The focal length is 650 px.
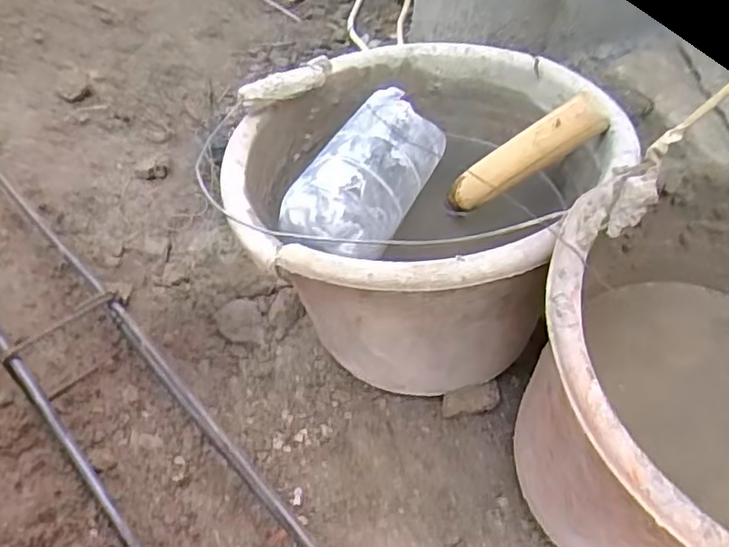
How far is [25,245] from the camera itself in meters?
0.66

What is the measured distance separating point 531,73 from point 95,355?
1.464 ft

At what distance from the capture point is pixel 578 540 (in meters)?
0.41

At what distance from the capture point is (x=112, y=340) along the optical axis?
22.69 inches

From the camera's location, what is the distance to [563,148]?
480mm

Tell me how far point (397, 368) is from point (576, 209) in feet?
0.64

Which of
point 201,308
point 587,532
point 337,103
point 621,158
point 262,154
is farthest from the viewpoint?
point 201,308

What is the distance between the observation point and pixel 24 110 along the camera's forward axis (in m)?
0.83

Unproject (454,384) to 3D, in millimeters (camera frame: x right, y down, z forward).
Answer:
(72, 90, 520)

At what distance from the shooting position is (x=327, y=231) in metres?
0.46

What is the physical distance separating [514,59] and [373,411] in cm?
31.7

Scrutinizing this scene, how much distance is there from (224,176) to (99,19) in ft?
2.35

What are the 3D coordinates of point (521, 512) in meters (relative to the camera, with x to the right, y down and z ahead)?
(0.120, 0.183, 0.495)

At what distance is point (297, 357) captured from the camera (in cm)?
57.7

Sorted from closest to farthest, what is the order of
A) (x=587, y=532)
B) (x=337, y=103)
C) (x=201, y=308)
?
1. (x=587, y=532)
2. (x=337, y=103)
3. (x=201, y=308)

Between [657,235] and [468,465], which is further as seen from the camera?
[468,465]

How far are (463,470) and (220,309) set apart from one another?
0.27m

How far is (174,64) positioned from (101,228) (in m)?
0.33

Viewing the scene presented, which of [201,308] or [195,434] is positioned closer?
[195,434]

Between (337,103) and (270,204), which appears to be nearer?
(270,204)

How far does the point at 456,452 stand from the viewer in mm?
526

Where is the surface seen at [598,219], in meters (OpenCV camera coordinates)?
(0.131, -0.031, 0.363)

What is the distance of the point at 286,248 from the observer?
39.2 centimetres
